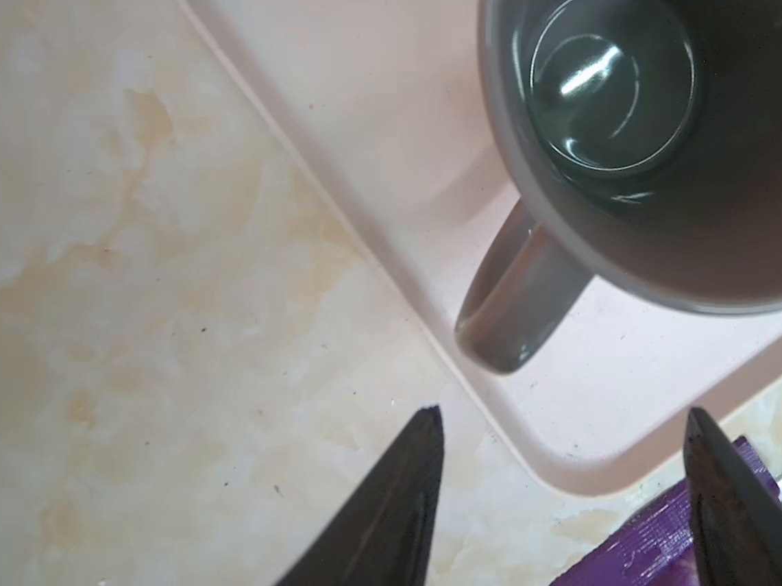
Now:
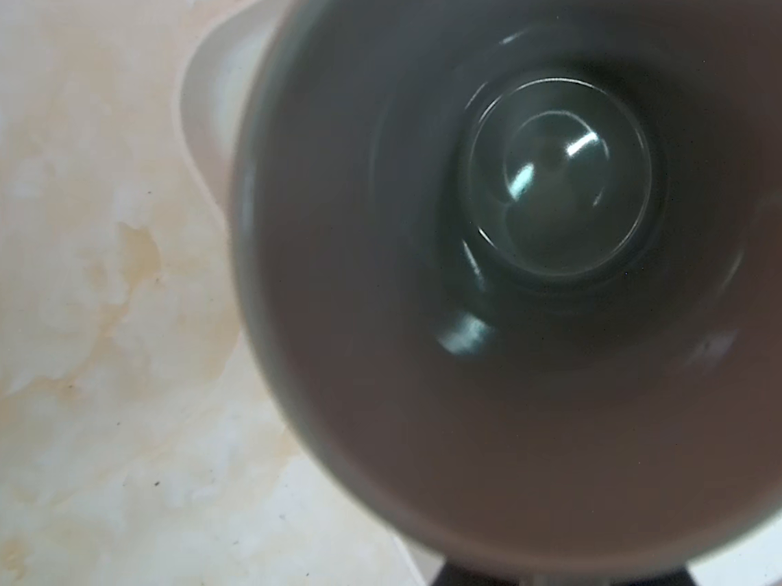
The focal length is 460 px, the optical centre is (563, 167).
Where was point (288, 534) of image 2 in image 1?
[332, 360]
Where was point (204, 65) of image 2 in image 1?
out of view
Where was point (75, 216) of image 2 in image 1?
[81, 87]
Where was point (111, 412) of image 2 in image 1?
[149, 269]
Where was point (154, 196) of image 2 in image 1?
[155, 59]
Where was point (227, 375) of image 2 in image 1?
[254, 223]
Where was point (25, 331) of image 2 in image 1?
[51, 203]
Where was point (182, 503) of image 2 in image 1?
[230, 344]
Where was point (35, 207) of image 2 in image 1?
[39, 82]
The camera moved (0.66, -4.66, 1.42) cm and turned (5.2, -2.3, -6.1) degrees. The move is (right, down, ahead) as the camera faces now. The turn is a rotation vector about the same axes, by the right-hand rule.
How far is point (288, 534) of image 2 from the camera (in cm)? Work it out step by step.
In image 1: (332, 360)
Lens distortion: small, but non-square pixels can throw off triangulation
Estimated depth ~ 16.8 cm
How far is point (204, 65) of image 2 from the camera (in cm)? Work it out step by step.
In image 1: out of view, so can't triangulate
Estimated depth ~ 15.9 cm
